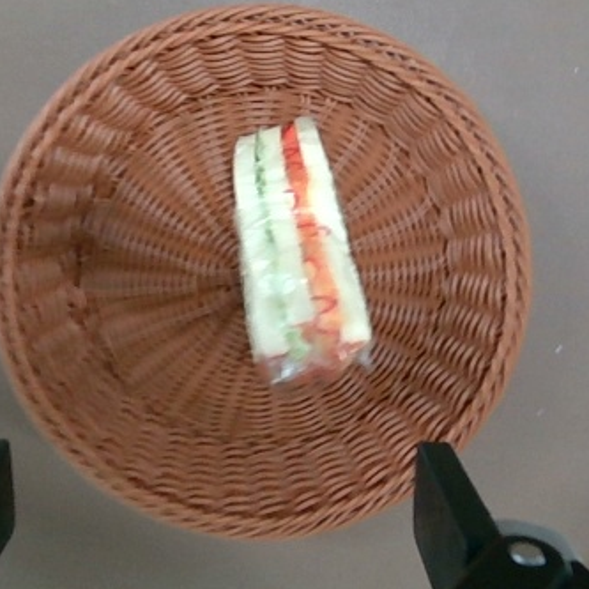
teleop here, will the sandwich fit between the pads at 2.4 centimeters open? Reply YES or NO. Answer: NO.
